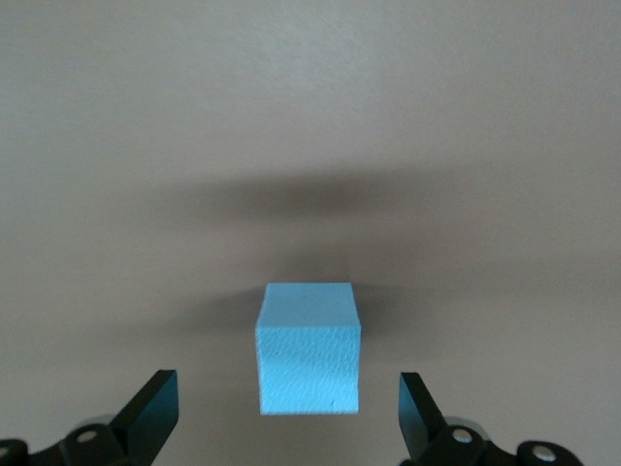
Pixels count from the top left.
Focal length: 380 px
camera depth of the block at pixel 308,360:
0.215 metres
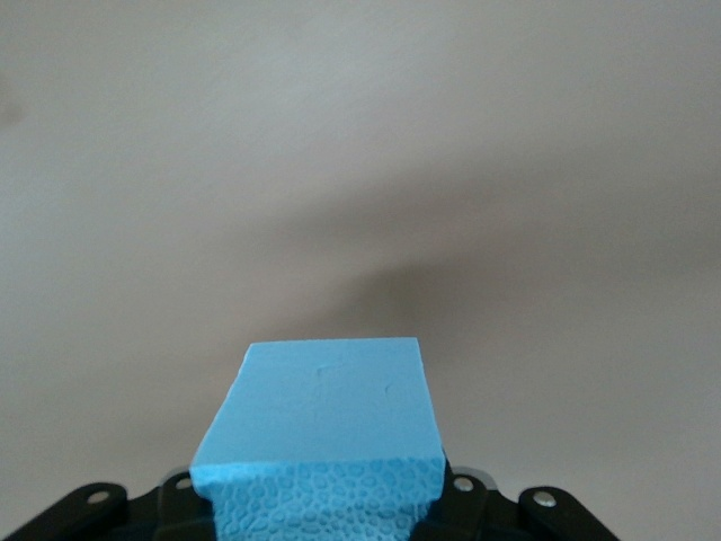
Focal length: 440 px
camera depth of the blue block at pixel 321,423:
0.116 metres
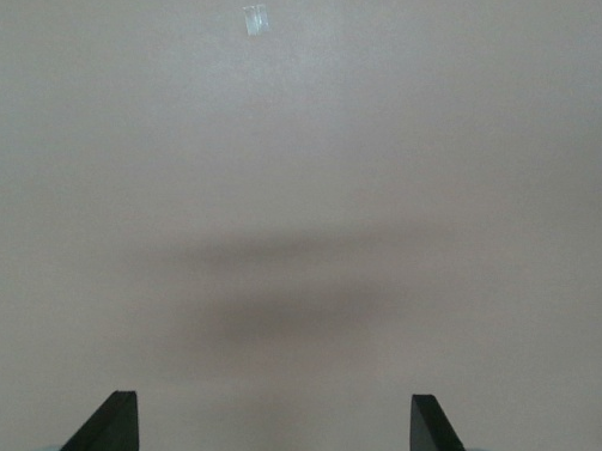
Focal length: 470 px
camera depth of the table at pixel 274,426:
0.632 metres
